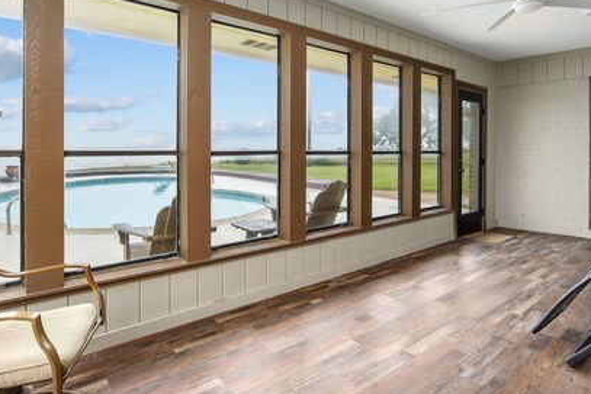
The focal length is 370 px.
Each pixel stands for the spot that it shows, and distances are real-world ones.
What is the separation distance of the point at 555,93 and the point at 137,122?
20.0 feet

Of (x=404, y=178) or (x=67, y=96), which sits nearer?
(x=67, y=96)

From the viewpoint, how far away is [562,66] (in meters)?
5.64

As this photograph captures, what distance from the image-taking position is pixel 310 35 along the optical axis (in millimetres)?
3370

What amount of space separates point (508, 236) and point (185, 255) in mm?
4997

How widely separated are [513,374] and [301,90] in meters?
2.50

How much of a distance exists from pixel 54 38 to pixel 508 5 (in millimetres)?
4154

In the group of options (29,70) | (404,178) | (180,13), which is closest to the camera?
(29,70)

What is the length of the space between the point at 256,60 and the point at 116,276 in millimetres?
2172

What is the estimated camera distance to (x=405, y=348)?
2564mm

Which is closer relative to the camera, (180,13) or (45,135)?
(45,135)

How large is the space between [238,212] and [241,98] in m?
1.34

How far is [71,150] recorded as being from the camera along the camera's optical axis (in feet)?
7.50

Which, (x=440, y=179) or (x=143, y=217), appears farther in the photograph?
(x=440, y=179)

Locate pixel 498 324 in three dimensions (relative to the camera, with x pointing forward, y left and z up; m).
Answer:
(2.92, -1.45, -0.90)

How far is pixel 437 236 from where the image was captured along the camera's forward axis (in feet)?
17.2

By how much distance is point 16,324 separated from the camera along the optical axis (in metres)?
1.77

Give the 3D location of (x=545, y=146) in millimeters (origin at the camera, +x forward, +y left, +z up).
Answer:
(5967, -3858, 832)

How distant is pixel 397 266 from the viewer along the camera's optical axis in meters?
4.28

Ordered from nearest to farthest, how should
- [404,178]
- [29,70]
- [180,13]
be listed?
[29,70] < [180,13] < [404,178]

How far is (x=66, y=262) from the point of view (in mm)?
2332

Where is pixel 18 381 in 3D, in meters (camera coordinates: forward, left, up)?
(1.43, 1.05, -0.69)

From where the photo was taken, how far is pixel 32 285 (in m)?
2.13
